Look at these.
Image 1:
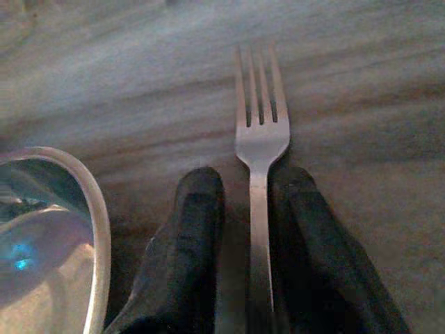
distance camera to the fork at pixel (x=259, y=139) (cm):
11
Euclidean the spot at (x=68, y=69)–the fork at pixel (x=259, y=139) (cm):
16
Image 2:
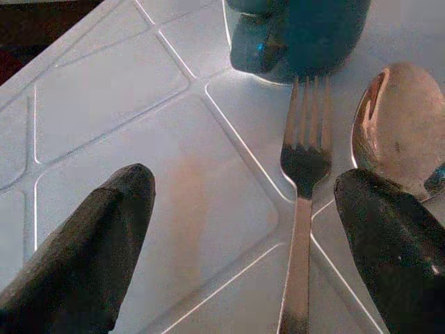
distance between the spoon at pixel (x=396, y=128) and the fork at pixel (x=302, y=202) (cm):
5
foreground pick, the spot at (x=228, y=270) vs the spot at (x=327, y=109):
spot at (x=228, y=270)
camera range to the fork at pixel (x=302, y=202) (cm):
11
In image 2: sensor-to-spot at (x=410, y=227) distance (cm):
7
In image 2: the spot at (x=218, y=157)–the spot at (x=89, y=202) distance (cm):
7
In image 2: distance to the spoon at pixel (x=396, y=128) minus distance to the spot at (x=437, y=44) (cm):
-5
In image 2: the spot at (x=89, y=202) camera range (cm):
7
